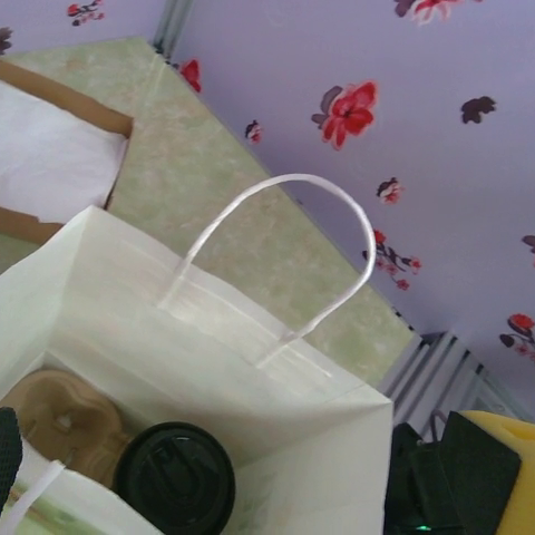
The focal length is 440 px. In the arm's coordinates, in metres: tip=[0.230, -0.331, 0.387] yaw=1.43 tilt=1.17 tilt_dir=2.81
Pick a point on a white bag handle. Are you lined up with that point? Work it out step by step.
White bag handle: pixel (173, 290)
Spot straight below the gripper: (116, 484)
Gap right in the picture ≈ 0.022 m
Gap up in the picture ≈ 0.111 m
Picture right, in the arm's axes = (cos(yaw), sin(yaw)) = (cos(1.43), sin(1.43)) = (0.140, 0.990)
Picture up, in the arm's axes = (-sin(yaw), cos(yaw)) = (-0.990, 0.140)
Move = gap right × picture right + gap up × picture up = 0.022 × (0.140, 0.990) + 0.111 × (-0.990, 0.140) = (-0.107, 0.037) m
New position = tip + move = (0.230, -0.331) + (-0.107, 0.037) = (0.123, -0.294) m
Distance to move = √((-0.107)² + 0.037²) = 0.113 m
Lined up (within 0.02 m)? 0.113 ≥ 0.02, so no
